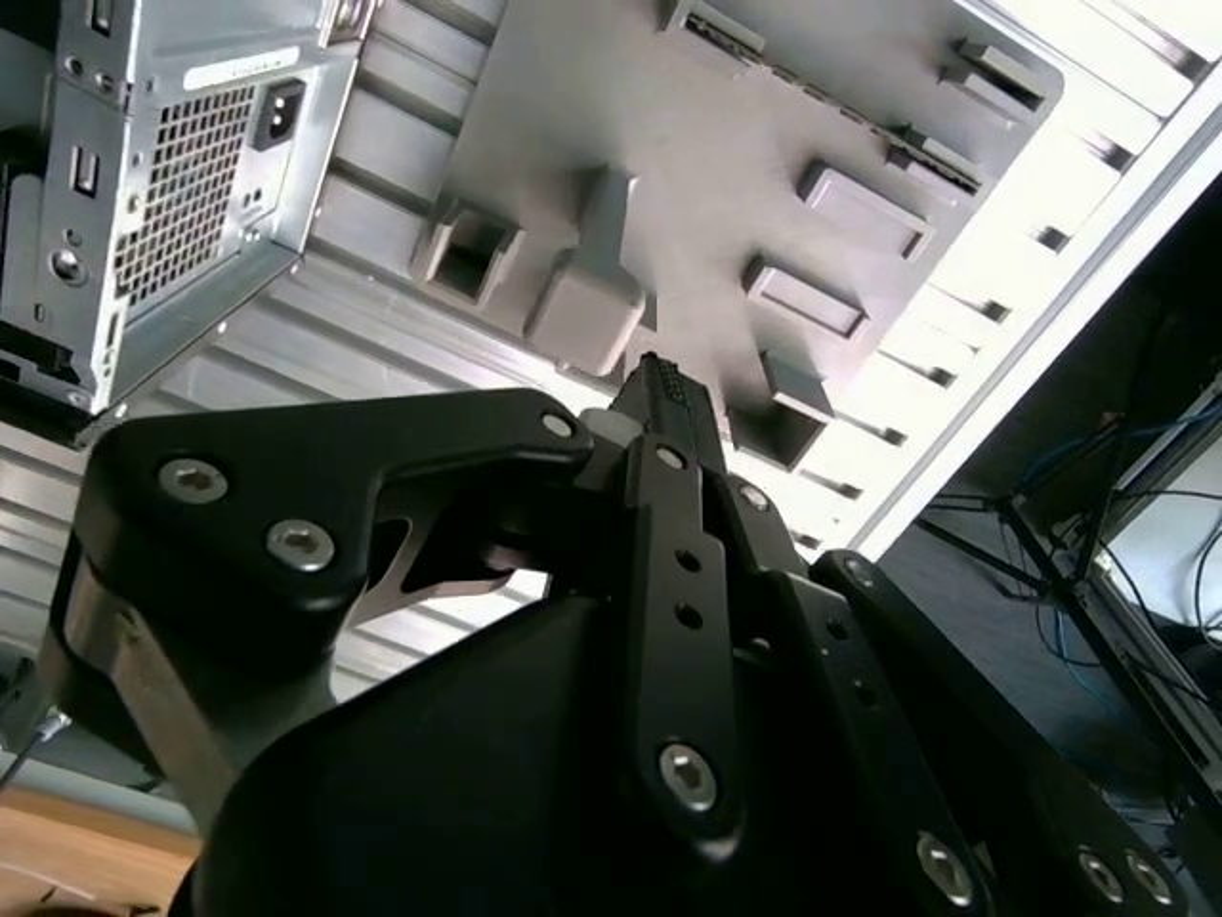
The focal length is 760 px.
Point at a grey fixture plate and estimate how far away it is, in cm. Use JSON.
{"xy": [587, 86], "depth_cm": 31.3}
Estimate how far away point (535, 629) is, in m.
0.084
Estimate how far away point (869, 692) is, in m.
0.088
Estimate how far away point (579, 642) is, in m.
0.085
